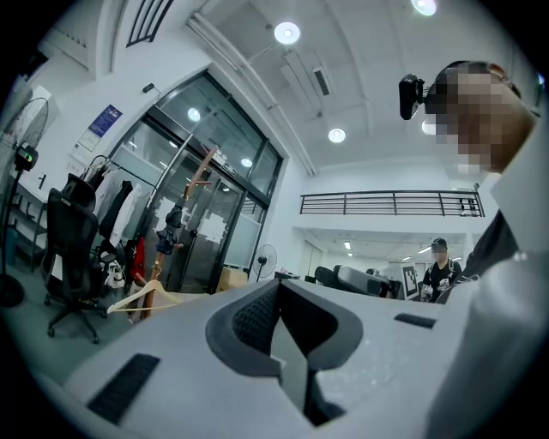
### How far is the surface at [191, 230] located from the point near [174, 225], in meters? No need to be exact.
about 1.9 metres

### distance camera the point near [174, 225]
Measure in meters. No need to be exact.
about 0.5 metres

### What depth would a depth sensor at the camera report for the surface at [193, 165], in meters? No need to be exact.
about 2.0 metres

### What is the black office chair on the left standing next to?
A rack of hanging clothes.

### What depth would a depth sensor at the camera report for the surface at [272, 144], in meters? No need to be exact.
about 3.8 metres

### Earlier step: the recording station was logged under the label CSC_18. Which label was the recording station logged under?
The recording station was logged under CSC_18.

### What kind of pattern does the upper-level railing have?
It has dark horizontal bars running between upright posts.

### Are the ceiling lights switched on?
Yes, they are lit.

